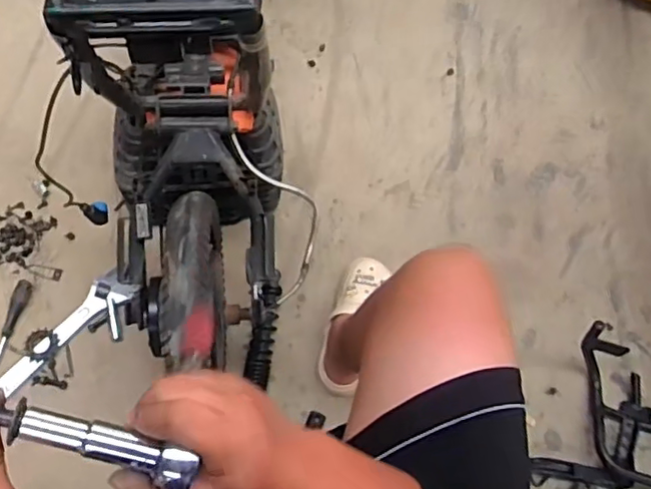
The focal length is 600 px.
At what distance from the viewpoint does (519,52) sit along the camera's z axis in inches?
58.54

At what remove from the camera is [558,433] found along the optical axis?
112.4 centimetres

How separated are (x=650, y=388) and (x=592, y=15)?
938 mm

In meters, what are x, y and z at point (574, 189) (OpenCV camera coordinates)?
(0.541, -0.117, 1.370)

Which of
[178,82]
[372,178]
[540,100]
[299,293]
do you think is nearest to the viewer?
[178,82]

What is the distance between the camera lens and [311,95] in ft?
4.655

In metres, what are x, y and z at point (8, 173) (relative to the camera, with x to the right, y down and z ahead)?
(-0.676, -0.149, 1.229)

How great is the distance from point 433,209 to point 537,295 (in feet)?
0.876

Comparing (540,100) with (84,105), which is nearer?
(84,105)

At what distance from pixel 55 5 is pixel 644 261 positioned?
3.828ft

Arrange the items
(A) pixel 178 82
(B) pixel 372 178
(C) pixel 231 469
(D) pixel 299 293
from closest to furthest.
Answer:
1. (C) pixel 231 469
2. (A) pixel 178 82
3. (D) pixel 299 293
4. (B) pixel 372 178

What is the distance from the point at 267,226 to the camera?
0.964m

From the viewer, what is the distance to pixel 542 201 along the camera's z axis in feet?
4.417

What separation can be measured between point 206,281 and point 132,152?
39.2 centimetres

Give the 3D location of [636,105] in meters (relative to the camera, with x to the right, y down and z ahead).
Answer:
(0.706, -0.315, 1.447)

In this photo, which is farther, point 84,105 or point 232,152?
point 84,105

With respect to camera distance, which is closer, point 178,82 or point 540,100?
point 178,82

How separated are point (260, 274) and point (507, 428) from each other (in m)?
0.467

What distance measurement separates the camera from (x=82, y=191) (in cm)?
121.9

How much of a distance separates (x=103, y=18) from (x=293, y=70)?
0.879 m

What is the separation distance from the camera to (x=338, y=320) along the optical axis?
105.2 cm

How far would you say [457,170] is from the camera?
133.5cm

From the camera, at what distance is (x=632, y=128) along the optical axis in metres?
1.433
